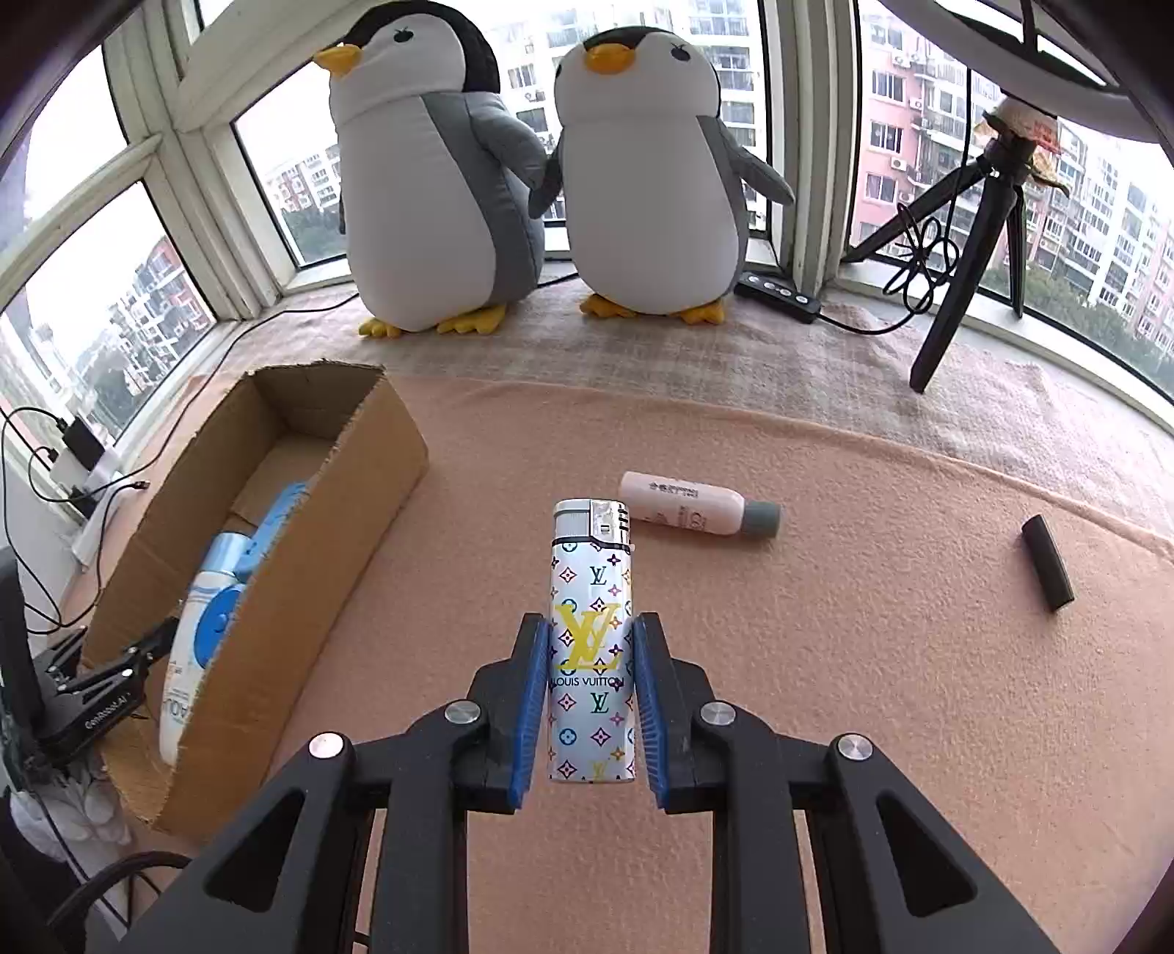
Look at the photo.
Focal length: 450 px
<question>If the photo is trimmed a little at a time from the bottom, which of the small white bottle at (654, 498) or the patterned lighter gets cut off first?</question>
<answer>The patterned lighter</answer>
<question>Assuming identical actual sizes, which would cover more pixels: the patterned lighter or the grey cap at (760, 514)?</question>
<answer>The patterned lighter</answer>
